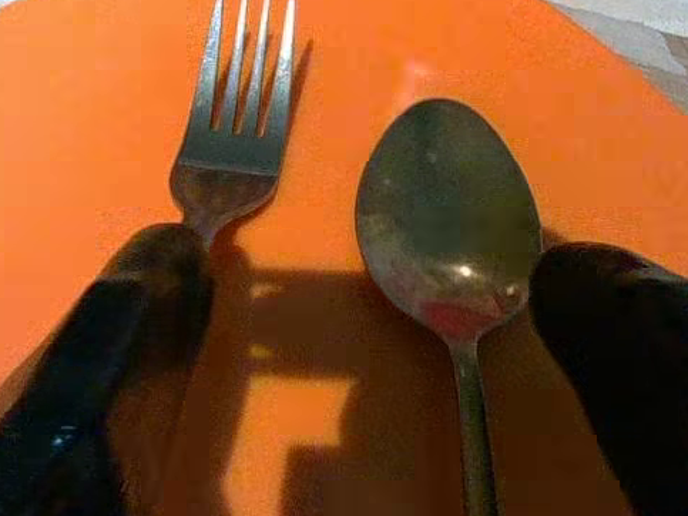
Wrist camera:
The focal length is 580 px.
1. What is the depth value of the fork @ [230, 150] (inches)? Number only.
4.9
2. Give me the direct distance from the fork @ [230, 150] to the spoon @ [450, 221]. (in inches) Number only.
2.0
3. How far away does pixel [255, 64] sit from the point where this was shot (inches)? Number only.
5.4
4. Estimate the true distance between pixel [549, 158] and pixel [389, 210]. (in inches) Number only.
1.9
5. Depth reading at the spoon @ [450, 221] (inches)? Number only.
4.5
